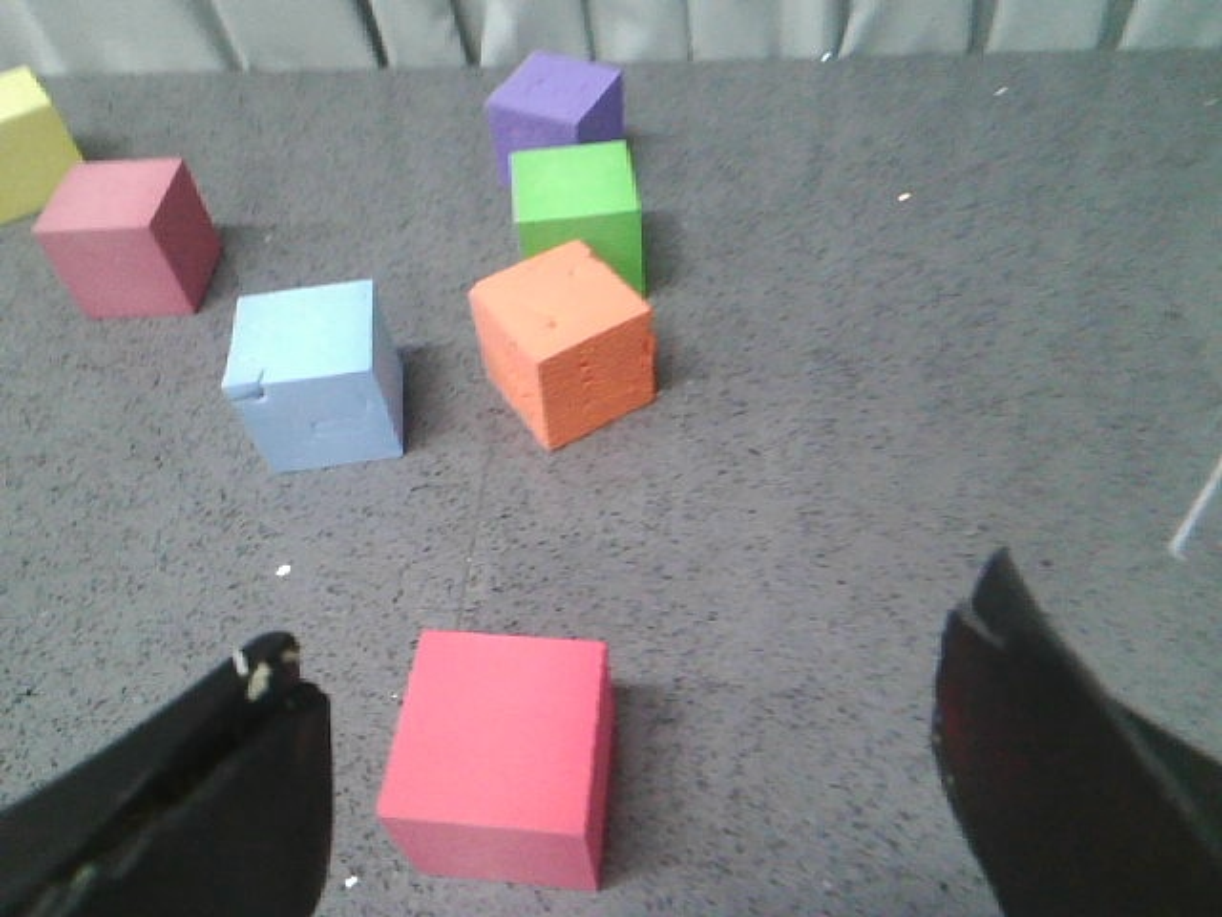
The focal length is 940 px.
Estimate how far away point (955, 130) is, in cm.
59.2
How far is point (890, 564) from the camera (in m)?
0.39
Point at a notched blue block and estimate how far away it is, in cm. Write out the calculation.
Position in the image: (312, 371)
Edge pixels: (222, 390), (402, 365)
Span in the image = sqrt((402 - 222)^2 + (390 - 365)^2) = 182 px
Physical span: about 8.5 cm
Depth = focal length * physical span / span in the image = 940 * 8.5 / 182 = 43.9 cm
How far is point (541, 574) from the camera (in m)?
0.40
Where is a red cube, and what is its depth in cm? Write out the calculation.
Position in the image: (501, 753)
Edge pixels: (485, 879), (509, 637)
Span in the image = sqrt((509 - 485)^2 + (879 - 637)^2) = 243 px
Physical span: about 8.0 cm
Depth = focal length * physical span / span in the image = 940 * 8.0 / 243 = 30.9 cm
